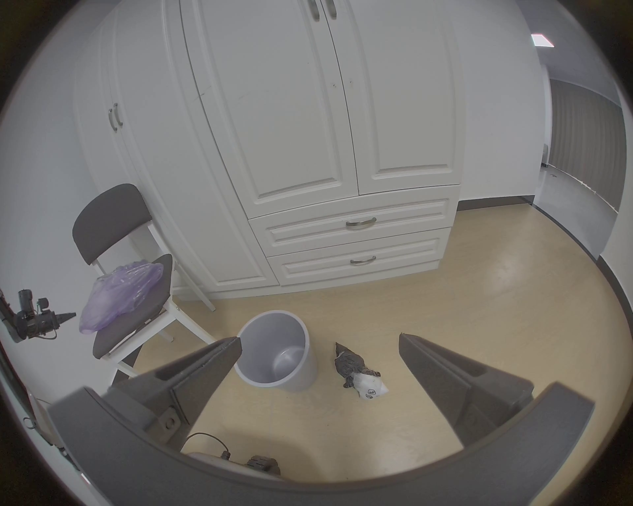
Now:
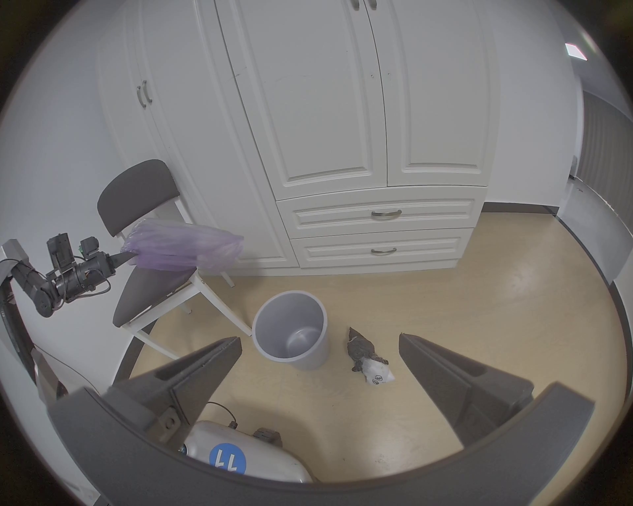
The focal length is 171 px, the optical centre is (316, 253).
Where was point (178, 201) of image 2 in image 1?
[151, 225]
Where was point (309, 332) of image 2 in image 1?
[294, 351]
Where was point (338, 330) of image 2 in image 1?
[325, 347]
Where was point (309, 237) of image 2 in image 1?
[286, 253]
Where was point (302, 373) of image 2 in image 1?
[292, 395]
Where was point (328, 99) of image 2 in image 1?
[292, 112]
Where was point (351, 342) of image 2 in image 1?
[339, 358]
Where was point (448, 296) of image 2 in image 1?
[434, 298]
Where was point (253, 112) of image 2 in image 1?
[219, 130]
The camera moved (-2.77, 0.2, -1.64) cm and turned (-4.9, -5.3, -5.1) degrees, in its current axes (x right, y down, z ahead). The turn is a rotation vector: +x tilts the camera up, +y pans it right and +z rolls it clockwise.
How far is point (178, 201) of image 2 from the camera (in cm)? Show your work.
In image 1: (151, 225)
Lens distortion: too large to triangulate
Estimated depth ~ 59.9 cm
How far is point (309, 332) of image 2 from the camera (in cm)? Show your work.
In image 1: (294, 351)
Lens distortion: too large to triangulate
Estimated depth ~ 66.2 cm
